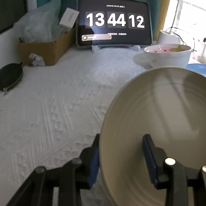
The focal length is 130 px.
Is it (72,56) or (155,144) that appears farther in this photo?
(72,56)

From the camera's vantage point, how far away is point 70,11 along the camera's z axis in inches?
9.81

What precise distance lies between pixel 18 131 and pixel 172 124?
0.226 metres

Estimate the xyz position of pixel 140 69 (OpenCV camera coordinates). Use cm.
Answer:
(8.9, -8.2, 28.5)

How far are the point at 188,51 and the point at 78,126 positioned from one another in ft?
0.831

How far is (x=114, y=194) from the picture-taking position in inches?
2.95

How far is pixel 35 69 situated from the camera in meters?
0.295

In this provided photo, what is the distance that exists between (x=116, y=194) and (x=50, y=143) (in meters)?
0.116

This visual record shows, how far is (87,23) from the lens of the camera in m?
0.323

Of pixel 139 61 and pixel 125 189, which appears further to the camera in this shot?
pixel 139 61

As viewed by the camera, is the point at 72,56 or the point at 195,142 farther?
the point at 72,56

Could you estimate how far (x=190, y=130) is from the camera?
12.6cm

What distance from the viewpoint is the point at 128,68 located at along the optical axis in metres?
0.285

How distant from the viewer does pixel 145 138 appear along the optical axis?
0.105m

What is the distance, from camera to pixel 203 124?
12.5 cm

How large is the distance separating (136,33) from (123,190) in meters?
0.412

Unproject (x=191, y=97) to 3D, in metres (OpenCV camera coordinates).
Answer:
(0.119, -0.008, 0.142)
